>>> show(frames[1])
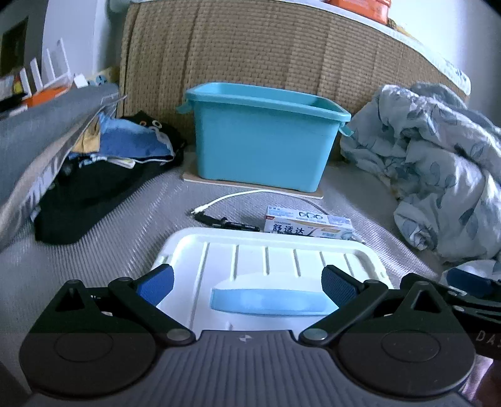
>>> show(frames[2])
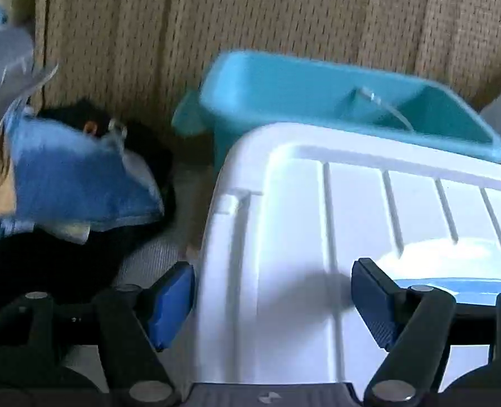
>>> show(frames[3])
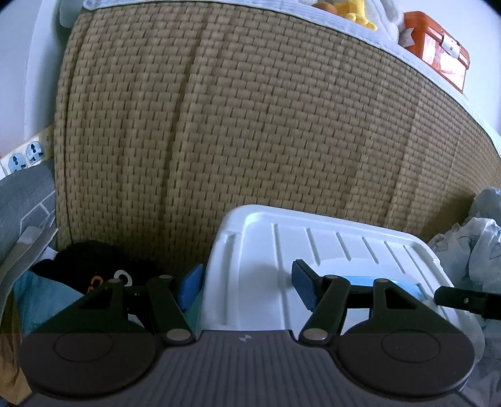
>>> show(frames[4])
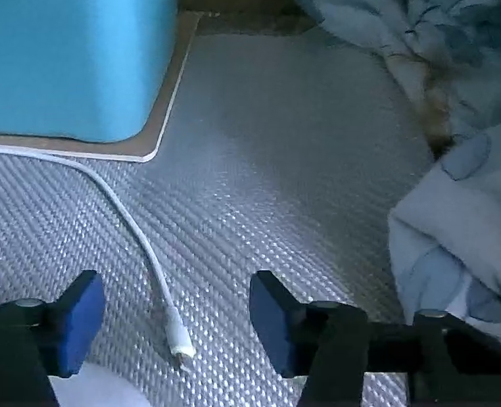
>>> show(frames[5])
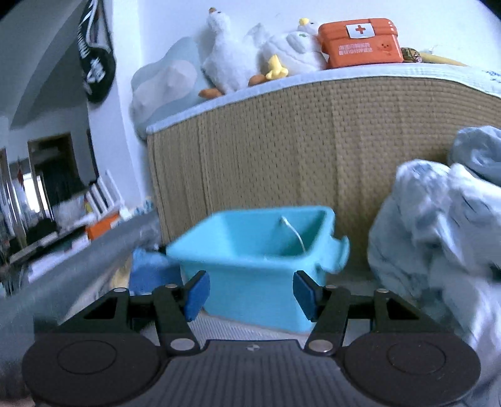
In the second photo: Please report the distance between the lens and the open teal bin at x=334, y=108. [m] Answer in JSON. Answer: {"value_m": 0.448}
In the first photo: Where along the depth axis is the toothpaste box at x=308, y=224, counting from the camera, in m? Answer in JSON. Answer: {"value_m": 0.291}
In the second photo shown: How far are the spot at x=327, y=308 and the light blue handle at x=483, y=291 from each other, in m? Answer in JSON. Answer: {"value_m": 0.078}
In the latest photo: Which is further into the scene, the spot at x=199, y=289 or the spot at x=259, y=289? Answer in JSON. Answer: {"value": "spot at x=259, y=289"}
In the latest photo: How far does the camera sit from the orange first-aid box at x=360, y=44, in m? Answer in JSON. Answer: {"value_m": 0.368}
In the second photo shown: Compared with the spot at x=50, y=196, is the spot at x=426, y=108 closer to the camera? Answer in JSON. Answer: {"value": false}
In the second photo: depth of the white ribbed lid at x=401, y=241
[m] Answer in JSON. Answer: {"value_m": 0.175}
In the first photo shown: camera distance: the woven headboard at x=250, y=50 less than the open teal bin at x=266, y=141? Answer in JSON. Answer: {"value": false}
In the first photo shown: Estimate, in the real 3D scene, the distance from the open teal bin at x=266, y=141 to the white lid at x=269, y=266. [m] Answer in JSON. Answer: {"value_m": 0.197}
